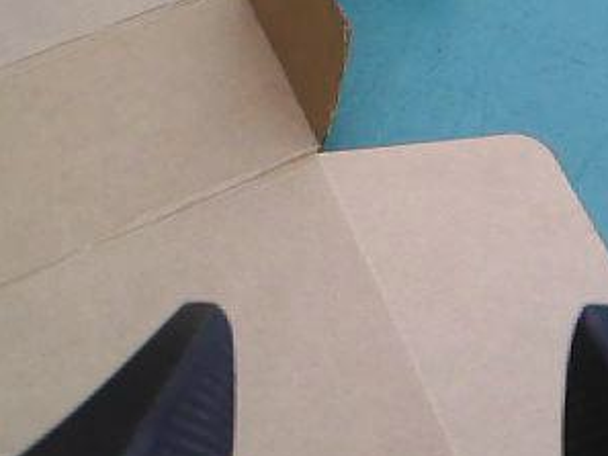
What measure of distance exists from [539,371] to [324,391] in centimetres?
9.0

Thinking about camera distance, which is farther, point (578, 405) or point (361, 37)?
point (361, 37)

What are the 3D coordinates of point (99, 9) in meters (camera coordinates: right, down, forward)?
(-0.096, -0.103, 0.477)

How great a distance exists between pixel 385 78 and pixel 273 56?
5.4 centimetres

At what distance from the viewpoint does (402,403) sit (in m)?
0.424

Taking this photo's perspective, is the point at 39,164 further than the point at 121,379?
Yes

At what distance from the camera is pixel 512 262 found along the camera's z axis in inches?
17.26

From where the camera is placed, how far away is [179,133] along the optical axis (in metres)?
0.457

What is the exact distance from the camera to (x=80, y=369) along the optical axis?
0.429 meters

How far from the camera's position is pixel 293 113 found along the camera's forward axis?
0.459m

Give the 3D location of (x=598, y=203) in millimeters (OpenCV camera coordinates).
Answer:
(132, -11, 448)

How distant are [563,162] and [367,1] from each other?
122 mm

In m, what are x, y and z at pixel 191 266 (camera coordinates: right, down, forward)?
(-0.047, 0.016, 0.441)

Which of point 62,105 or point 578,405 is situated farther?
point 62,105

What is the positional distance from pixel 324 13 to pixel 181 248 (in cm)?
11.9

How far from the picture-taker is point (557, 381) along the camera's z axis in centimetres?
42.4

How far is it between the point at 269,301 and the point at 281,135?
7.5 centimetres

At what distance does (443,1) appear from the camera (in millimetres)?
479

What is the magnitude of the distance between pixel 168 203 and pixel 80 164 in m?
0.043

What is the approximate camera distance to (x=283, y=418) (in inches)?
16.66

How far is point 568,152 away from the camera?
0.455 metres
